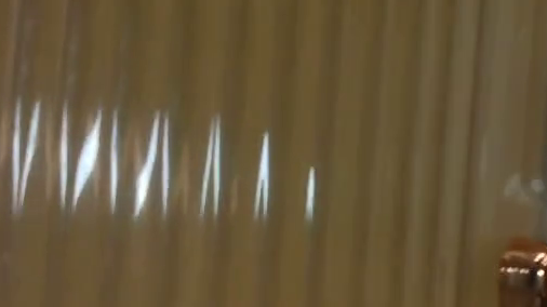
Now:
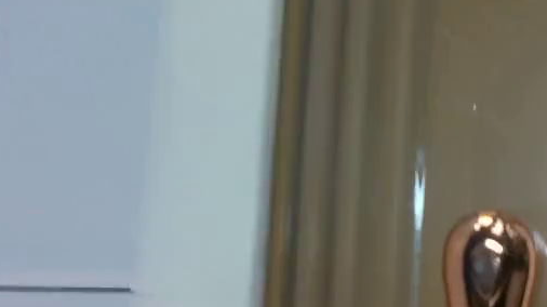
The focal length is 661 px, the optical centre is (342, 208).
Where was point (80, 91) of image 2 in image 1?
out of view
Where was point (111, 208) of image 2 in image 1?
out of view
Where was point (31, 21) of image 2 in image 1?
out of view
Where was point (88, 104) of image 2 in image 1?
out of view
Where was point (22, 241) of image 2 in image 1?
out of view
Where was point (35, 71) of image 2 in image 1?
out of view
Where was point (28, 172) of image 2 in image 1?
out of view
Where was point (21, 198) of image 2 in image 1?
out of view
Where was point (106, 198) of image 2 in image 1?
out of view
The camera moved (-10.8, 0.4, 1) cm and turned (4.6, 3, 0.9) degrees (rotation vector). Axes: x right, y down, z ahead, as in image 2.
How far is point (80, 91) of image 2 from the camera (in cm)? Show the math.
Same point in image 1: out of view, so can't triangulate
Depth by eye ≈ 37.0 cm
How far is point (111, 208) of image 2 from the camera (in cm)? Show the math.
Same point in image 1: out of view, so can't triangulate
Depth by eye ≈ 39.3 cm
